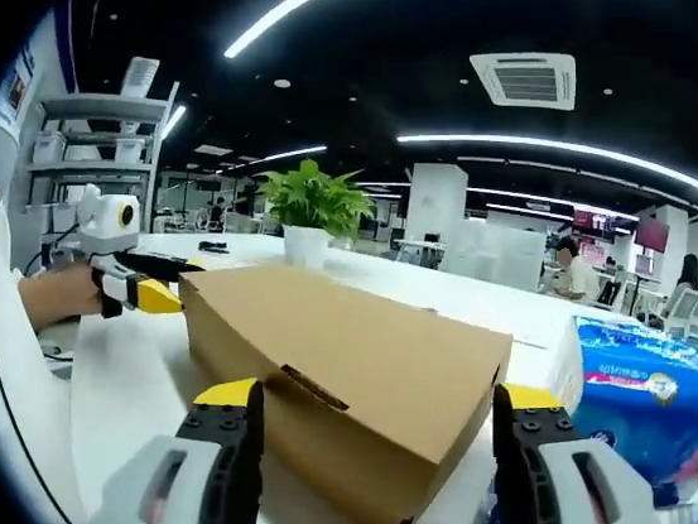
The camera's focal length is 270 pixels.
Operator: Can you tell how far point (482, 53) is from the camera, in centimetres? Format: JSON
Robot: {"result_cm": 150.7}
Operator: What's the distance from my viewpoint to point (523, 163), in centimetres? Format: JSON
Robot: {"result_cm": 384.5}
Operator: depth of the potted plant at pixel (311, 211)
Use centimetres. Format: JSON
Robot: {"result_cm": 77.8}
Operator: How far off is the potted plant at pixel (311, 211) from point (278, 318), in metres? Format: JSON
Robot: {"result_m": 0.635}
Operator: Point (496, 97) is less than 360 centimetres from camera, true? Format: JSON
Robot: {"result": true}
